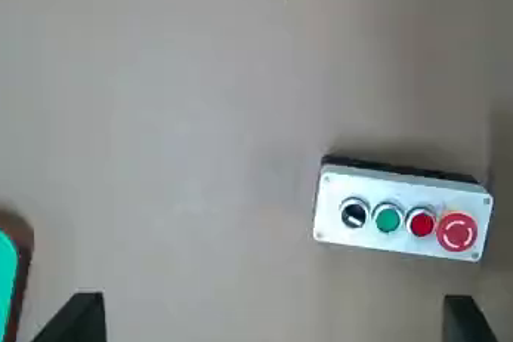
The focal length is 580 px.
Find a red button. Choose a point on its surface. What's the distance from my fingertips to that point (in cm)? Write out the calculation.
Where the fingertips would meet: at (278, 304), depth: about 15.6 cm
Red button: at (456, 228), depth: about 54.8 cm
Forward = object depth - fingertip depth = 54.8 - 15.6 = 39.2 cm
Right of the fingertips: about 14.9 cm
Down from the fingertips: about 5.5 cm
Distance = sqrt(forward^2 + right^2 + down^2) = sqrt(39.2^2 + 14.9^2 + 5.5^2) = 42.3 cm
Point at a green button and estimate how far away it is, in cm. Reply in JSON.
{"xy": [386, 216], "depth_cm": 55.4}
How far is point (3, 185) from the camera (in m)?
0.628
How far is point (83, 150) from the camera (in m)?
0.621
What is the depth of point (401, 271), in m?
0.646
